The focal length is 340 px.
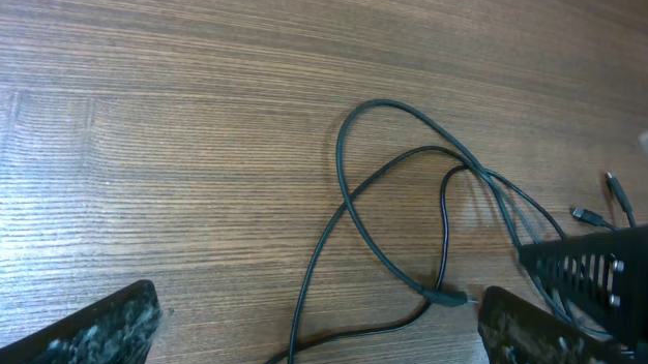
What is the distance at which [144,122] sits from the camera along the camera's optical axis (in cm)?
20.4

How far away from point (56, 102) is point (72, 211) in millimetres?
65

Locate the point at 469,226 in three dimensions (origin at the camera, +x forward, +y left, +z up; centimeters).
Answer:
(26.3, -11.4, -3.5)

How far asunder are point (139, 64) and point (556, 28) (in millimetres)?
412

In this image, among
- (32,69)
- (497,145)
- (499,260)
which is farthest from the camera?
(497,145)

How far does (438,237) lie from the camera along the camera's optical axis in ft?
0.824

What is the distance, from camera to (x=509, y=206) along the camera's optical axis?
28.1 centimetres

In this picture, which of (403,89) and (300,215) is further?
(403,89)

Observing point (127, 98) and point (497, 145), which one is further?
point (497, 145)

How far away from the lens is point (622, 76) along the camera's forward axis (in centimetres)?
38.2

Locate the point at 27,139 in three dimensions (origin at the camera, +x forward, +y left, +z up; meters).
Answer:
(0.182, 0.163, 0.024)

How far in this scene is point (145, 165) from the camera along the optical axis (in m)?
0.198

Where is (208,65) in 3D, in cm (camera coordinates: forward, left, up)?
(22.6, 7.8, 7.9)

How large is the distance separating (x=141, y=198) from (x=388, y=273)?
164 millimetres

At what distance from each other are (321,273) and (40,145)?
177 mm

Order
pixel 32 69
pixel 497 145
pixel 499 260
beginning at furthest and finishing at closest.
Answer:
pixel 497 145
pixel 499 260
pixel 32 69

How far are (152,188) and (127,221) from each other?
0.074ft

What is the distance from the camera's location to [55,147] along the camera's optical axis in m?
0.186

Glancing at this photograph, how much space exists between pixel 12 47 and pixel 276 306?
215mm

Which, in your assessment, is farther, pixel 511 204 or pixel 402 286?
pixel 511 204

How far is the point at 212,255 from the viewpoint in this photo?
0.198 m

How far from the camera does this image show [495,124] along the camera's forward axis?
0.299 metres

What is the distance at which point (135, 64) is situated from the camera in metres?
0.211
